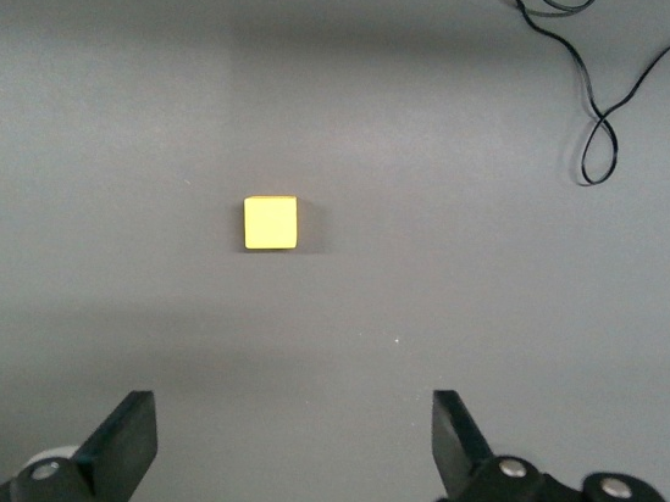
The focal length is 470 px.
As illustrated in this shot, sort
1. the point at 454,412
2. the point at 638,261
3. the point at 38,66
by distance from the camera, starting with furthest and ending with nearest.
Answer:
the point at 638,261 → the point at 38,66 → the point at 454,412

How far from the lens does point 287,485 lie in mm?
555

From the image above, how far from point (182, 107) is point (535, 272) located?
1.399 ft

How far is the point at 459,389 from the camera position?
0.552 meters

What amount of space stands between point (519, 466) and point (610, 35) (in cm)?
55.1

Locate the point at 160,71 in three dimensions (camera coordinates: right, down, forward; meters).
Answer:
(-0.182, -0.188, 0.481)

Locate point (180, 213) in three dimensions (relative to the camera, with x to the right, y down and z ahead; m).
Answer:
(-0.167, -0.040, 0.502)

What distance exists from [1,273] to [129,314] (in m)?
0.146

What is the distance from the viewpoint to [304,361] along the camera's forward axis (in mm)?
535

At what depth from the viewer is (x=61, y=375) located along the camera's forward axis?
0.518 m

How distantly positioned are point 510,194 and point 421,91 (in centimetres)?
14.9

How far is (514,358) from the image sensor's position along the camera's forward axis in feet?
1.809

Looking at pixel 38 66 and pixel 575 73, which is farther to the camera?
pixel 575 73

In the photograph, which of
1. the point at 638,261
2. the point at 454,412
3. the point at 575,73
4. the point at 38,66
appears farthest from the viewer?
the point at 638,261

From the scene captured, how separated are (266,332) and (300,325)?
0.127 ft

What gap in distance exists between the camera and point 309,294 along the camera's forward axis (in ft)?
1.720

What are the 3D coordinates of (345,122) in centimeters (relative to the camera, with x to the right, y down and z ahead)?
(1.2, -13.7, 50.1)

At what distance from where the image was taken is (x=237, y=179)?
0.501 metres

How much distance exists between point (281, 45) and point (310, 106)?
0.228ft

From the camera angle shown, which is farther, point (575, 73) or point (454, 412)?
point (575, 73)

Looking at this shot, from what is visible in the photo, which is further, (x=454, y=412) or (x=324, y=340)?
(x=324, y=340)

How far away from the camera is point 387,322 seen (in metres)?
0.535

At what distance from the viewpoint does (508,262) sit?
535 millimetres
